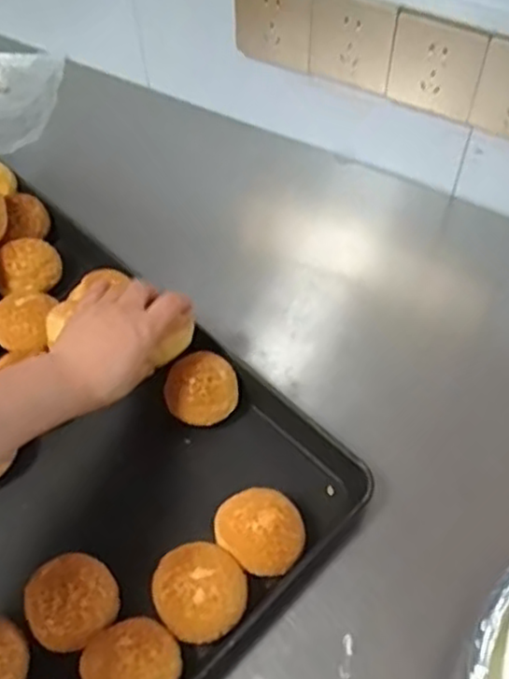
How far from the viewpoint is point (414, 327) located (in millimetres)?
899

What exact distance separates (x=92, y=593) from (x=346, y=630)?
18.1cm

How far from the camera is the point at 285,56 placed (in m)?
0.702

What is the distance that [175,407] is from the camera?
579 mm

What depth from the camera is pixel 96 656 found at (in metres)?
0.465

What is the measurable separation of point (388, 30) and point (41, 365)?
422mm

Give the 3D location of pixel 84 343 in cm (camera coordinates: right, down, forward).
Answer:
(-12.0, 0.3, 50.3)

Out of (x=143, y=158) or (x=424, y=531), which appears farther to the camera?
(x=424, y=531)

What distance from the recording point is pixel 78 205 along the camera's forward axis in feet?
2.731

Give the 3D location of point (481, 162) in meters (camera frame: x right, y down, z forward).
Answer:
(0.227, -0.177, 0.702)

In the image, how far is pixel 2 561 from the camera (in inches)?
21.67

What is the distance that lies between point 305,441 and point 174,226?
43.5cm

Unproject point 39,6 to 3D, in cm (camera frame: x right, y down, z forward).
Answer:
(-27.7, -43.1, 91.2)

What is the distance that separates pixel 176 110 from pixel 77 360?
445mm

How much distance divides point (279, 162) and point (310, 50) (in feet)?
0.786

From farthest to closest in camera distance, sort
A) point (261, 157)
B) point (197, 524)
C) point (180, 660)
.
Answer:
point (261, 157) → point (197, 524) → point (180, 660)

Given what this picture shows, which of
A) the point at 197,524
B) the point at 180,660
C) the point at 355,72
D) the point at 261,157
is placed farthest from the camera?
the point at 261,157

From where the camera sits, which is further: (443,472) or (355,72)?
(443,472)

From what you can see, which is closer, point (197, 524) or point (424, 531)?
point (197, 524)

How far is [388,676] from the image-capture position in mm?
489

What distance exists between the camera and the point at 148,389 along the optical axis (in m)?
0.600

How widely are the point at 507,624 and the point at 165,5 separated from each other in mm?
674

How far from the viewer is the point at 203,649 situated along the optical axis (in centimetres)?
49.3
